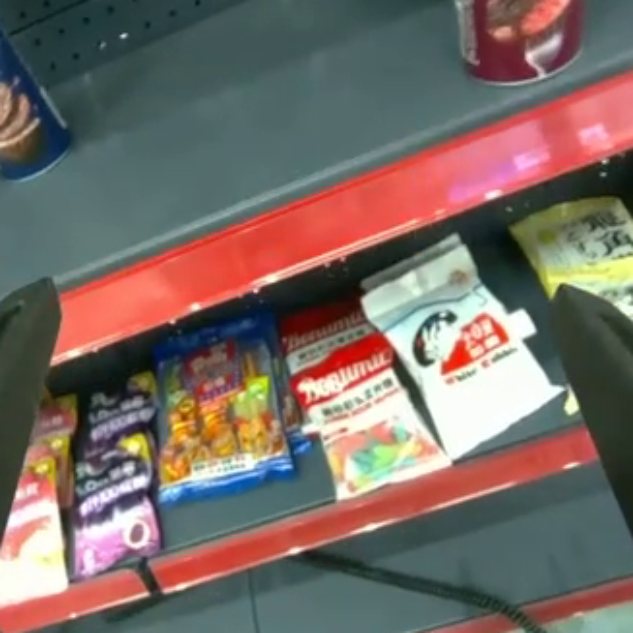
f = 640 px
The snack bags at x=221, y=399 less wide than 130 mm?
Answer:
no
